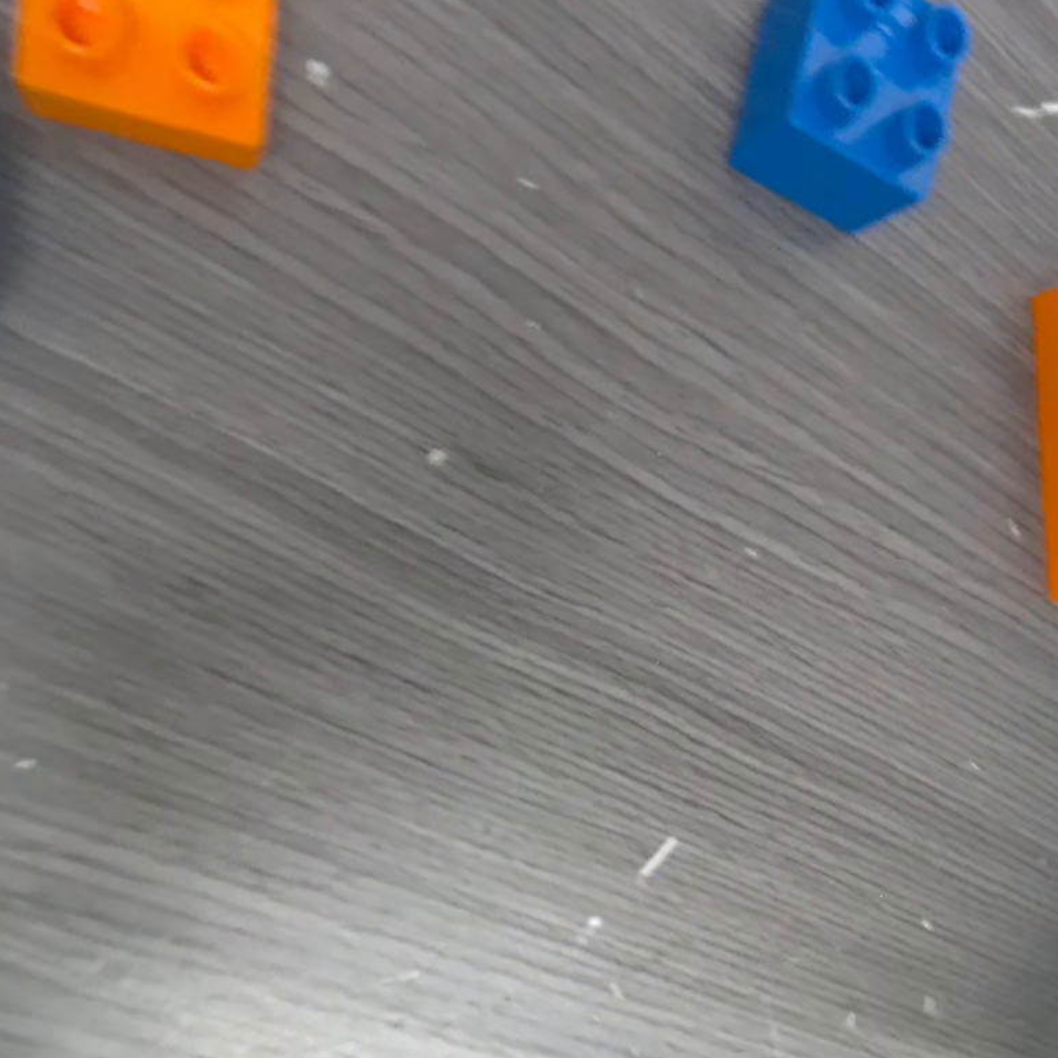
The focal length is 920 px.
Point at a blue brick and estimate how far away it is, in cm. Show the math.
Position in the image: (856, 61)
Opposite edges: (752, 56), (948, 121)
Size in the image = √((948 − 752)² + (121 − 56)²) = 206 px
Physical size ≈ 3.6 cm
Depth = focal length × physical size / size in the image = 920 × 3.6 / 206 = 16.1 cm
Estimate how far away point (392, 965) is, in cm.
15.4
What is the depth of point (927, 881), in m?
0.197
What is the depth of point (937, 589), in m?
0.195
